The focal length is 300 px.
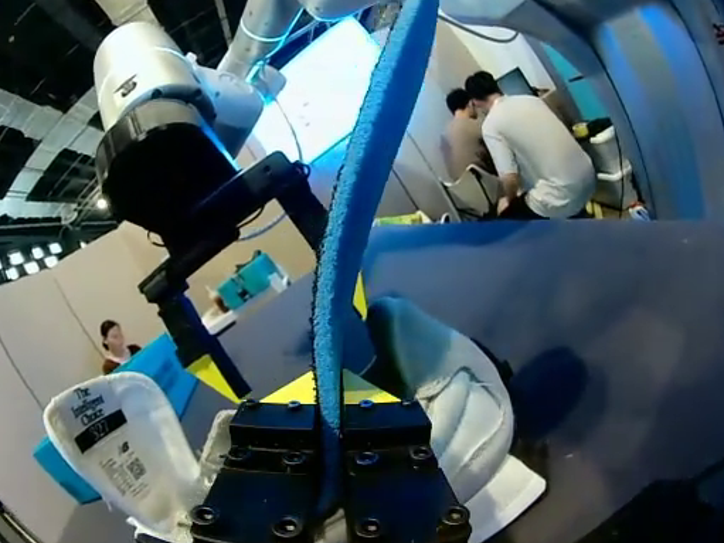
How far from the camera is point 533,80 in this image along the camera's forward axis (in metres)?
2.053

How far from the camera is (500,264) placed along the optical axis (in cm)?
32.7

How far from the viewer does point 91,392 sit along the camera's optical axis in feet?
0.287

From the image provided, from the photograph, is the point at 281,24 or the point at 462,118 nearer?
the point at 281,24

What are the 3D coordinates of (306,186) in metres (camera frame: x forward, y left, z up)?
(0.171, 0.032, 0.051)

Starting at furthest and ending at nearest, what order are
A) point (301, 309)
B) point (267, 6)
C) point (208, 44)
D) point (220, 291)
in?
1. point (208, 44)
2. point (220, 291)
3. point (301, 309)
4. point (267, 6)

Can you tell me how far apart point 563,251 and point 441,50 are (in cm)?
276.0

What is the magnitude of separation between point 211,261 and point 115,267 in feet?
3.197

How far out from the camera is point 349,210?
75 mm

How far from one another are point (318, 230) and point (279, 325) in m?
0.508

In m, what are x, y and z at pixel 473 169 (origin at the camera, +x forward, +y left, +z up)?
(1.639, -0.683, 0.599)

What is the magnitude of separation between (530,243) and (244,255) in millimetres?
2258

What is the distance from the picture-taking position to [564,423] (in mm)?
128

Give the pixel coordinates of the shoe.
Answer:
(455, 392)

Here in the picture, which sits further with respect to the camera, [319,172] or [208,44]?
[208,44]

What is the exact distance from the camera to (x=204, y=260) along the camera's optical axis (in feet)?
0.563

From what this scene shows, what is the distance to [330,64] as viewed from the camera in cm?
150.2

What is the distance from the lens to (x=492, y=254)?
35.8 centimetres
